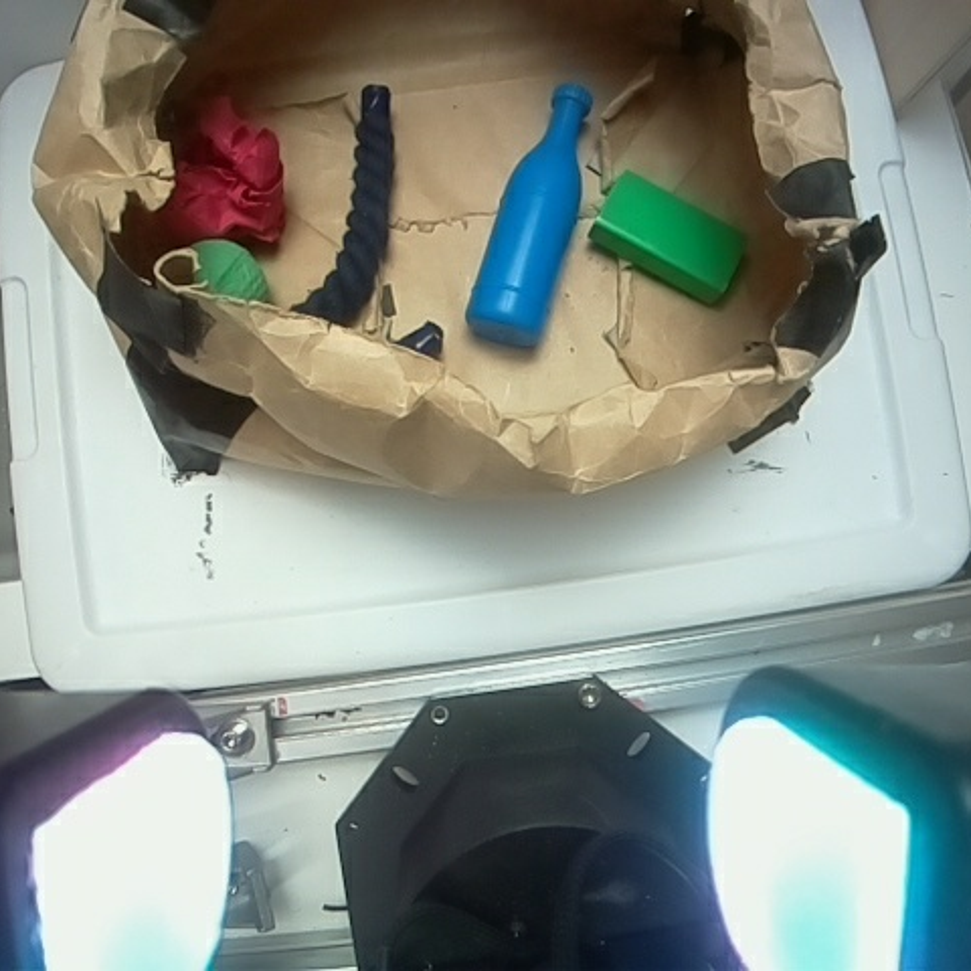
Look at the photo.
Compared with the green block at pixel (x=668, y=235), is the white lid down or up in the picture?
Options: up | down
down
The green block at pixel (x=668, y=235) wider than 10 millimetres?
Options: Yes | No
Yes
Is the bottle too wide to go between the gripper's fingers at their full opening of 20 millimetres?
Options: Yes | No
Yes
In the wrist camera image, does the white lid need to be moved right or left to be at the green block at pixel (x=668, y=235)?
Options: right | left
right
